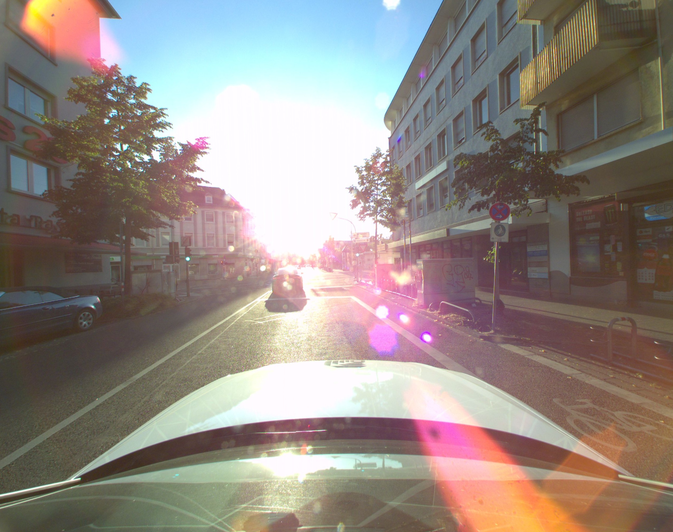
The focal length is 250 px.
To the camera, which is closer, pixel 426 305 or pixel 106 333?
pixel 106 333

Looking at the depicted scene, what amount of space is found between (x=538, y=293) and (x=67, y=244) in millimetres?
19175

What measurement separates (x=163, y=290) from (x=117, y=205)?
411 centimetres

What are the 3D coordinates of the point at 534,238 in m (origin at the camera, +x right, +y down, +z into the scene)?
(7.65, -1.02, 9.98)

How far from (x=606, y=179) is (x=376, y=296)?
8.76m

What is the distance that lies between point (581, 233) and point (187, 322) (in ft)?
41.9

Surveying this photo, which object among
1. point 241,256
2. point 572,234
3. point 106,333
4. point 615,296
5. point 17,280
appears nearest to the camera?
point 106,333

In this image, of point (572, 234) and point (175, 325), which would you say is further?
point (572, 234)

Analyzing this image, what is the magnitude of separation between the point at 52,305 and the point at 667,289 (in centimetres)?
1537

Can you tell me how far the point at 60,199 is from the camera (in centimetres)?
929

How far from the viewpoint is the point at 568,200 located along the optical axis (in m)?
8.66

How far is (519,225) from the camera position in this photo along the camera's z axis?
32.9 feet

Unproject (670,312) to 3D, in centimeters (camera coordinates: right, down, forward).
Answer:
(806, 116, 616)

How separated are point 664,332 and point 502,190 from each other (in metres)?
4.00

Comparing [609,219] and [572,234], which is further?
[572,234]

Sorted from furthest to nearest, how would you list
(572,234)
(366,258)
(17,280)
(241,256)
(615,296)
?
1. (366,258)
2. (241,256)
3. (17,280)
4. (572,234)
5. (615,296)

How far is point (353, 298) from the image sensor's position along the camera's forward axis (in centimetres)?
1180

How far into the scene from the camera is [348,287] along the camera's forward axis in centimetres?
1720

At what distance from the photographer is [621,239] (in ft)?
23.5

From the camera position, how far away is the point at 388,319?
23.6ft

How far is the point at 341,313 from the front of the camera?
7949 mm

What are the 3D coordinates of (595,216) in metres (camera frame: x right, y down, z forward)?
(7.95, -1.49, 7.88)

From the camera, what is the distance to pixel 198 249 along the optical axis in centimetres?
3819
